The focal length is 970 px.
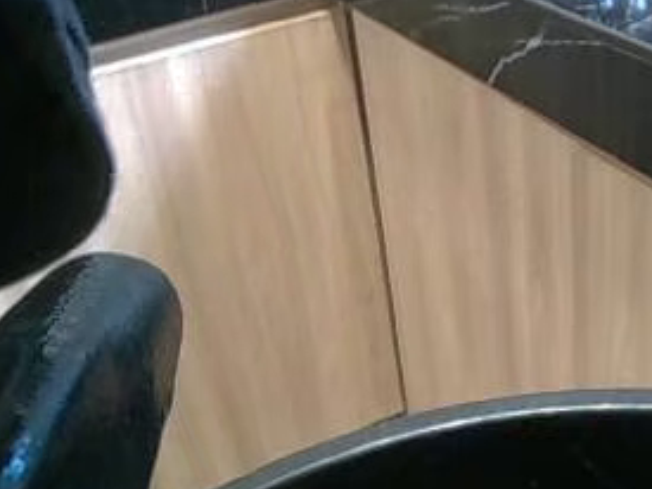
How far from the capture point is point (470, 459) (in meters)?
0.26

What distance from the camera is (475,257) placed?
0.98m

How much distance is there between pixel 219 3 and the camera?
107.8cm

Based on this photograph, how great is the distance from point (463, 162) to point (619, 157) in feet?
0.84

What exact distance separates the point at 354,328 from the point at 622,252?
0.48 metres

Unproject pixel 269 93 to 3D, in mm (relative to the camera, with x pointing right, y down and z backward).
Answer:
(-61, -167, -1078)

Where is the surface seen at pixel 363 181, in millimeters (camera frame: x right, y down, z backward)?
(46, -74, -1144)

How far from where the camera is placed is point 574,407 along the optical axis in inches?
9.99

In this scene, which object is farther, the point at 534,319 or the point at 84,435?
the point at 534,319

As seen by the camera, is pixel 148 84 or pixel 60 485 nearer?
pixel 60 485

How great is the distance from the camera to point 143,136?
3.420 feet

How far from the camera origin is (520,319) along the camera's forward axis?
93.2 centimetres

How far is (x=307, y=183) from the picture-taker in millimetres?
1121

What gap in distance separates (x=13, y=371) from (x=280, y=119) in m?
1.03

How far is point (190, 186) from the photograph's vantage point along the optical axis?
3.529 ft

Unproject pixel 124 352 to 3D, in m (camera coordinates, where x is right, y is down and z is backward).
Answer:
(-0.017, 0.009, -0.084)

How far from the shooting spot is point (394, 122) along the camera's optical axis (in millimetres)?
1056

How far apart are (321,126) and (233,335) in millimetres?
260

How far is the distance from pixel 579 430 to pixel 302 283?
894mm

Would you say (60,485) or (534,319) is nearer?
(60,485)

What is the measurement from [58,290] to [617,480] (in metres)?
0.20
